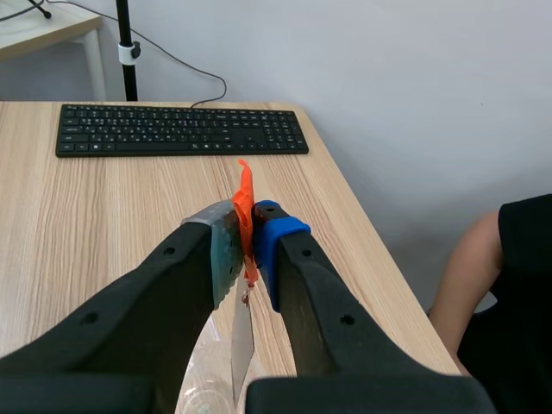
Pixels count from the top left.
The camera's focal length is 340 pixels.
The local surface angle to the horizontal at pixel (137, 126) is 5 deg.
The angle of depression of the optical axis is 48 deg.
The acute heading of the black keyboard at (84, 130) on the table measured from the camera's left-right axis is 14 deg.
